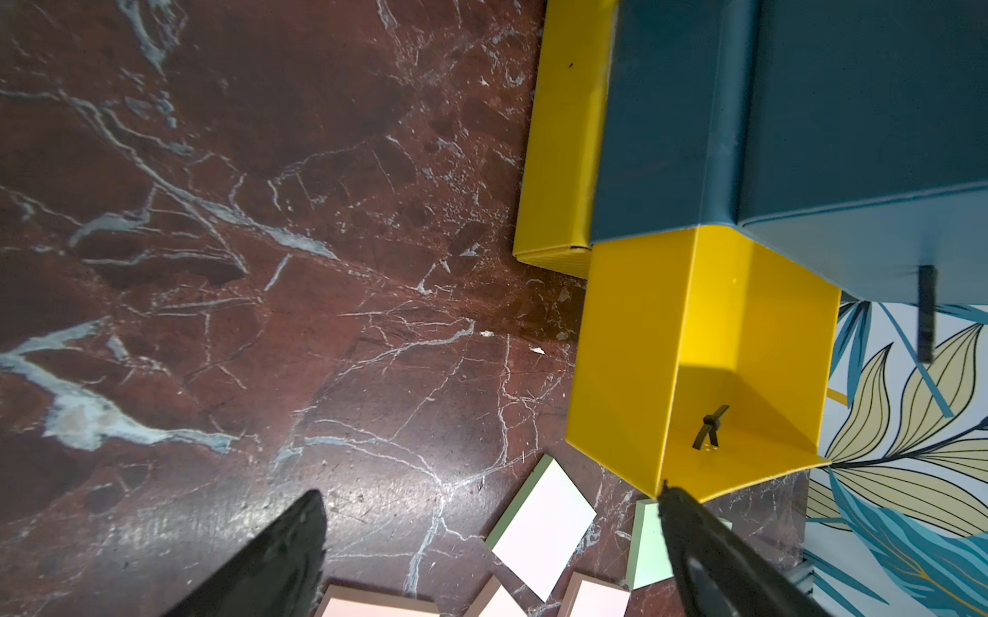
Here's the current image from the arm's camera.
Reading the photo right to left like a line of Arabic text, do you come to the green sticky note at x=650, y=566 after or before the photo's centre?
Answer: before
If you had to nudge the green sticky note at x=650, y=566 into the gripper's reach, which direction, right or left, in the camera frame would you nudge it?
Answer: left
